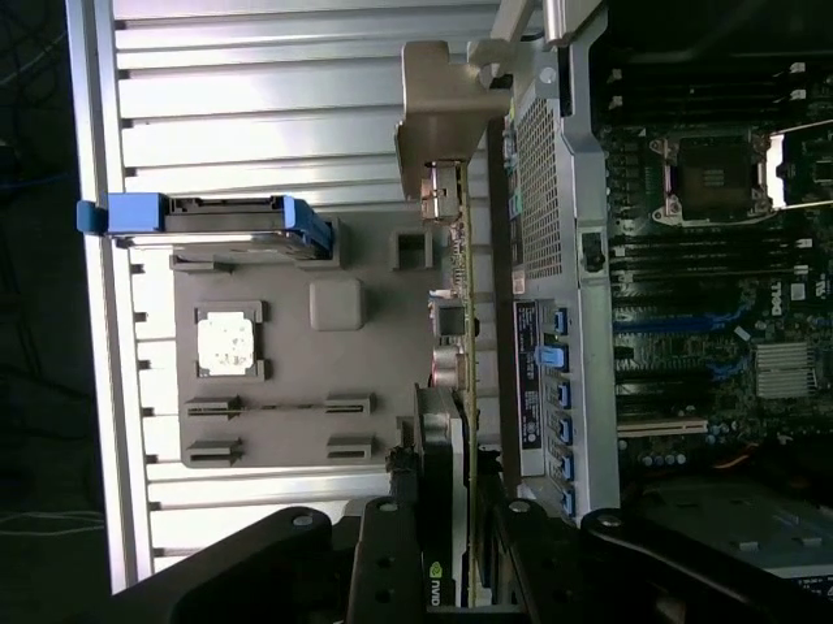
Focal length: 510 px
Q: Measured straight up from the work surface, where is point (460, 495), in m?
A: Point (460, 495) is 0.288 meters above the work surface.
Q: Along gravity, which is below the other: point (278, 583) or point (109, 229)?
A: The one that's lower is point (109, 229).
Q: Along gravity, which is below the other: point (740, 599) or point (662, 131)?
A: The one that's lower is point (662, 131).
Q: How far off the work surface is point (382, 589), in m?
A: Measured up from the work surface, point (382, 589) is at 0.341 meters.
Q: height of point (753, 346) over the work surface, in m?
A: Relative to the work surface, the height of point (753, 346) is 0.000 meters.
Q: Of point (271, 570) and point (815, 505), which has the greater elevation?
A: Of point (271, 570) and point (815, 505), point (271, 570) is higher.
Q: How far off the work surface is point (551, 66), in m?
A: Measured up from the work surface, point (551, 66) is at 0.142 meters.
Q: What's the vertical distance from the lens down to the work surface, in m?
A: The camera is 0.417 meters above the work surface.
